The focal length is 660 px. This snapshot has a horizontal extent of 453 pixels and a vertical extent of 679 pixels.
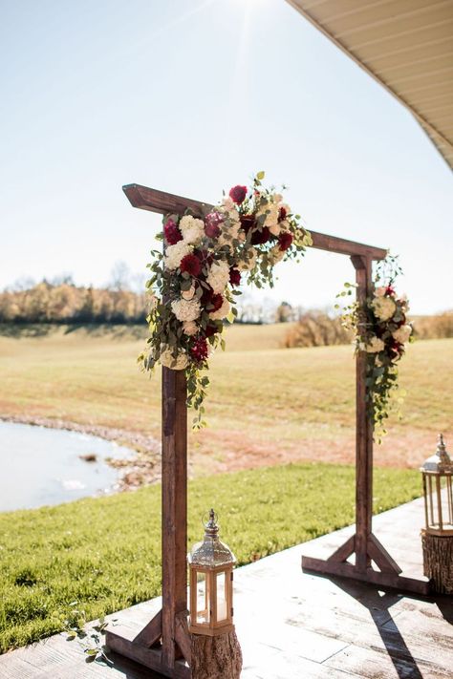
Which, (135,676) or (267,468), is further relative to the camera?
(267,468)

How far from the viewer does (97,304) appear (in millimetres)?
28906

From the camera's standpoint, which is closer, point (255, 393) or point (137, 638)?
point (137, 638)

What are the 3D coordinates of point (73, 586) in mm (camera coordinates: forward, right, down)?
(4059, -948, 1529)

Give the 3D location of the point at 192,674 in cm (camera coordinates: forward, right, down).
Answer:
(255, -13, 130)

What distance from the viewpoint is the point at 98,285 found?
28547 mm

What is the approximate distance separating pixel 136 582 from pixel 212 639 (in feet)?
5.76

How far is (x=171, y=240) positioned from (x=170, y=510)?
1198 mm

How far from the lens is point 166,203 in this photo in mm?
2826

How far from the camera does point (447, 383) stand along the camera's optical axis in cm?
1667

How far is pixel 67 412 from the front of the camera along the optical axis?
17297 millimetres

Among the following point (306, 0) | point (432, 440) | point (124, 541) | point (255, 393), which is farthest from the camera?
point (255, 393)

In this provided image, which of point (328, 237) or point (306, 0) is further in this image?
point (328, 237)

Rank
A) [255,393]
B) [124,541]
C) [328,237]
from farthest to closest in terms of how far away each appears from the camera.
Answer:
[255,393]
[124,541]
[328,237]

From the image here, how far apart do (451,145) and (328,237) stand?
1.32 metres

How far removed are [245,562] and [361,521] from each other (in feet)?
2.97

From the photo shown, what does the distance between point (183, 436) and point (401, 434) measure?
1149 centimetres

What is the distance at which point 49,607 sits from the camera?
3656 mm

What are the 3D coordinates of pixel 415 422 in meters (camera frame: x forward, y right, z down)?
(14.53, 4.17, 1.84)

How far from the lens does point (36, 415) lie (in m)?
17.6

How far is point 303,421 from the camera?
15789mm

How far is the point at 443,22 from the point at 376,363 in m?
2.07

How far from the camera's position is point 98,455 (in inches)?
477
